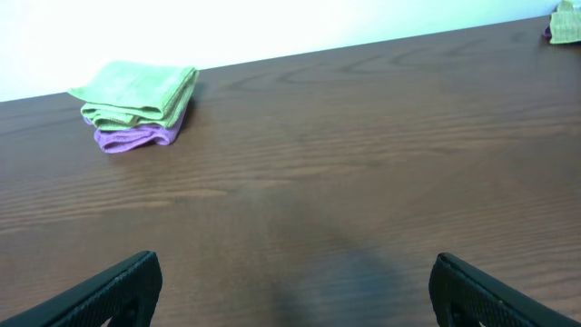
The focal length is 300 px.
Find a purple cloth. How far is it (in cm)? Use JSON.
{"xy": [118, 141], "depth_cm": 40.1}
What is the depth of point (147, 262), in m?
0.088
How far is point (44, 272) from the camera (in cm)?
27.4
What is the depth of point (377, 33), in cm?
60.8
